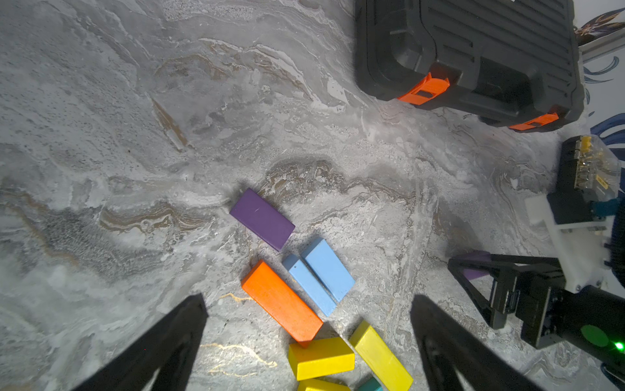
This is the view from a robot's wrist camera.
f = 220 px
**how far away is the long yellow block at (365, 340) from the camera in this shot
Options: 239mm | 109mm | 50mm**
239mm

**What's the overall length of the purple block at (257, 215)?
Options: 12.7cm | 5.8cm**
5.8cm

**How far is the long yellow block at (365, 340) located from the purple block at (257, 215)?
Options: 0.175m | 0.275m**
0.175m

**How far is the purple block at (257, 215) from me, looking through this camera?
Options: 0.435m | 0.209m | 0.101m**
0.209m

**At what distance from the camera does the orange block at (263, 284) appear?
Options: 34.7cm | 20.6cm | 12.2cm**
20.6cm

